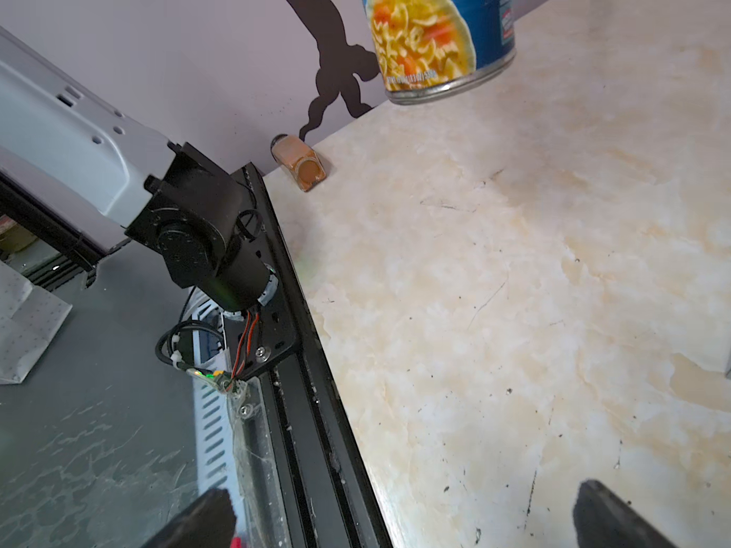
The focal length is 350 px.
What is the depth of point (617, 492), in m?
0.21
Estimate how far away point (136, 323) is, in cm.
45.1
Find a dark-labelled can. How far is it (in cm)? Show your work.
Location: (442, 42)
Endpoints: (376, 51), (514, 51)
Size in pixels = 514 - 376 = 138 px
Actual size ≈ 7.9 cm
Depth = focal length * actual size / size in pixels = 350 * 7.9 / 138 = 20.0 cm
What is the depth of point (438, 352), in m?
0.30
